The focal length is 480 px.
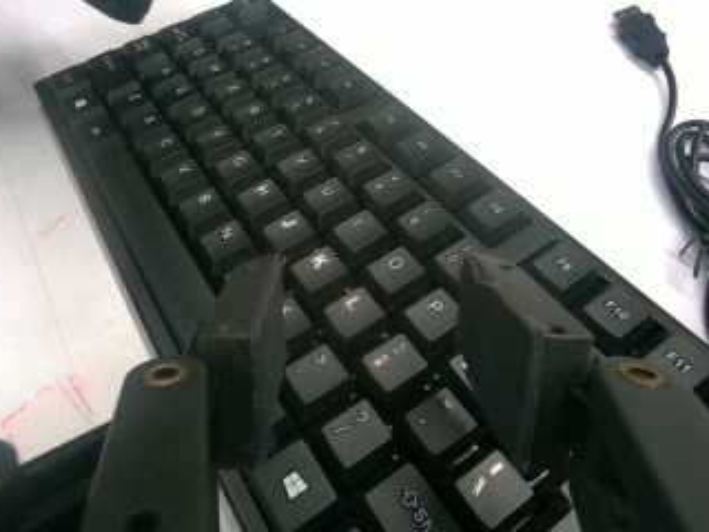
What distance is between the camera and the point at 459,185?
16.6cm

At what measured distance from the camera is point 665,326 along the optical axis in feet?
0.444

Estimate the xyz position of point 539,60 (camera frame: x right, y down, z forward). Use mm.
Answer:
(92, -103, 245)

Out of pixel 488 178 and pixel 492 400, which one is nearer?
pixel 492 400

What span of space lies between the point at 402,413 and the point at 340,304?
1.40 inches

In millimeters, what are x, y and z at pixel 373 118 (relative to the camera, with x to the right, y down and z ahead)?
(7, -57, 188)

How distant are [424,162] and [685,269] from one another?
9.8cm

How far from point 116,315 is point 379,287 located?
94mm

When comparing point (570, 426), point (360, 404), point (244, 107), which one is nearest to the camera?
point (570, 426)

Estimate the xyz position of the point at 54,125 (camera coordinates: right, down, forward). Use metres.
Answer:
(-0.133, -0.062, 0.205)

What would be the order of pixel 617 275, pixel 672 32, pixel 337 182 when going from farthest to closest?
1. pixel 672 32
2. pixel 337 182
3. pixel 617 275

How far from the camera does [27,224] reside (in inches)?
7.45

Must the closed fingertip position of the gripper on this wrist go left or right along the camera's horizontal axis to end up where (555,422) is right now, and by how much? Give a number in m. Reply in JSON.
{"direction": "right", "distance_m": 0.027}

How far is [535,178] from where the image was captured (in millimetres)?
199

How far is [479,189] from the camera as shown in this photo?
0.167 m

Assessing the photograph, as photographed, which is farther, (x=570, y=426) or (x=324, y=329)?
(x=324, y=329)

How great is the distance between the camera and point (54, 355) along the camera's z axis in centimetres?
15.6

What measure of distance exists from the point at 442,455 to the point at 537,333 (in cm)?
5.9

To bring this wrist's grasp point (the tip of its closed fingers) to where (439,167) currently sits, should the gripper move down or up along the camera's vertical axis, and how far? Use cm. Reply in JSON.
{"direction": "up", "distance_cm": 4.1}

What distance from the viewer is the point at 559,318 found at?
0.074 metres

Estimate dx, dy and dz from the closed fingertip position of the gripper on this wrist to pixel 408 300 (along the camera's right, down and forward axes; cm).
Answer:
(1.3, 0.4, 3.2)

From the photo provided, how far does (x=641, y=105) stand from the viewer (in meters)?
0.225

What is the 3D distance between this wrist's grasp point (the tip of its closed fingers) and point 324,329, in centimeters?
3.3

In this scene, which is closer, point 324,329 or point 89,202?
point 324,329

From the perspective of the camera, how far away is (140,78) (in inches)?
8.54

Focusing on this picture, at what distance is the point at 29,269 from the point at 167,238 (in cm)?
6.3

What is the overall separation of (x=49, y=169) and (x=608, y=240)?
0.765 feet
